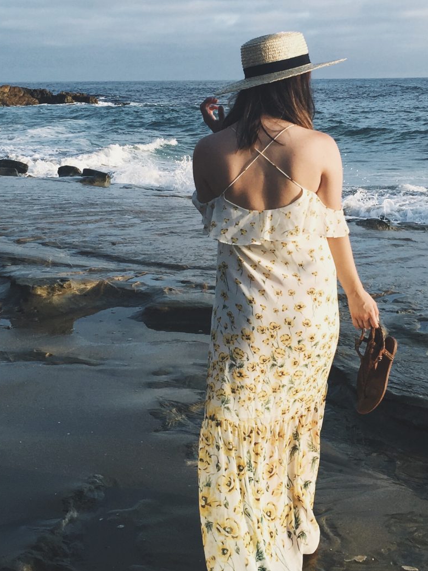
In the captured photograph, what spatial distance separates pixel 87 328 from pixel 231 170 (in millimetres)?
3659

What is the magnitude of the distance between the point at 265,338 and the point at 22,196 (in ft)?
39.3

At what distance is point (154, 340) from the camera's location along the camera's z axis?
5.82m

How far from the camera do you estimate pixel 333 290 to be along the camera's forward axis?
9.27 feet

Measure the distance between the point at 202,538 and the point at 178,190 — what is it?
560 inches

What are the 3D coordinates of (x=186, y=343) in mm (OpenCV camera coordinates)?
(-203, 439, 5735)

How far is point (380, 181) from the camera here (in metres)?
17.7

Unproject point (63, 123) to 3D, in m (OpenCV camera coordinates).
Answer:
(-7.82, -8.51, 37.91)

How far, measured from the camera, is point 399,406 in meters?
4.54

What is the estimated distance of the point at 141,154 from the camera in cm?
2550

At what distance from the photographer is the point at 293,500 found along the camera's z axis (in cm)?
308

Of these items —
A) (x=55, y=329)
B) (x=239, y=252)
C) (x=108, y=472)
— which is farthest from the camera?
(x=55, y=329)

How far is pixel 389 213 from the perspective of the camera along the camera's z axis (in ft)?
42.4

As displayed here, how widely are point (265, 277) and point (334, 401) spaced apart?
2323 mm

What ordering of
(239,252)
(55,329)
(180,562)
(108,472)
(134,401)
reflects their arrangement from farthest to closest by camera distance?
(55,329) > (134,401) > (108,472) > (180,562) > (239,252)

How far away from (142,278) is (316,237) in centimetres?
486

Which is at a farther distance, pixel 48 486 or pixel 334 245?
pixel 48 486

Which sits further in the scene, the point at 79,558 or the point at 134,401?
the point at 134,401

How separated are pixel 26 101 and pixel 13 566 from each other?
190 feet

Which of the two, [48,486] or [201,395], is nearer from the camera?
[48,486]

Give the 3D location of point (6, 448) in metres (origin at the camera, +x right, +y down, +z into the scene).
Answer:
(-1.08, 0.84, 4.02)

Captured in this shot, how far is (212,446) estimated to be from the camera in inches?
110

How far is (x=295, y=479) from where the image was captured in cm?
305
